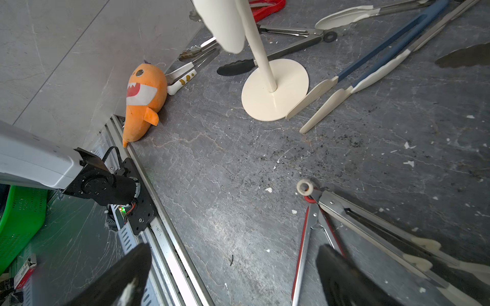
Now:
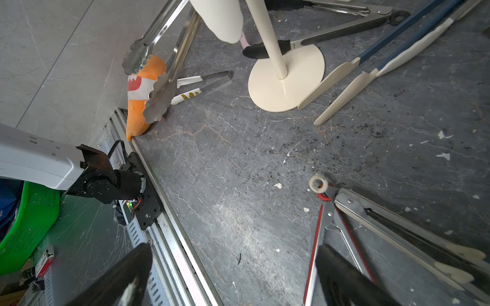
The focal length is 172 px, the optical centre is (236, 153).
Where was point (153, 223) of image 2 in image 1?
[146, 228]
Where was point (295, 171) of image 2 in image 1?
[284, 176]
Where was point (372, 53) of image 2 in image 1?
[348, 74]
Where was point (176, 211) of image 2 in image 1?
[170, 215]
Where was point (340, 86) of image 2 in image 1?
[323, 101]
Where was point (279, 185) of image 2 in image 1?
[270, 189]
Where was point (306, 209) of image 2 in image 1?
[294, 212]
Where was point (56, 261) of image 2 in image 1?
[38, 271]
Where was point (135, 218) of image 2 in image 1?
[127, 223]
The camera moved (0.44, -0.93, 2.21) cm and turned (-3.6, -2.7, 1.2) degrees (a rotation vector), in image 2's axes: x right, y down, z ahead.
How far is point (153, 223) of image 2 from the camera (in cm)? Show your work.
Same point in image 1: (146, 228)
Lens distortion: small
Without the rotation = (146, 228) rotated by (3.6, 2.7, -1.2) degrees = (160, 216)
Parallax in x = 160 - 153 = 7 px, too small to triangulate
Estimated depth ≈ 38.6 cm
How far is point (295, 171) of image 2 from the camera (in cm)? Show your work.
Same point in image 1: (284, 176)
Lens distortion: small
Without the rotation = (284, 176) rotated by (3.6, 2.7, -1.2) degrees = (293, 164)
Parallax in y = 164 - 171 = -7 px, too small to triangulate
Estimated depth ≈ 27.4 cm
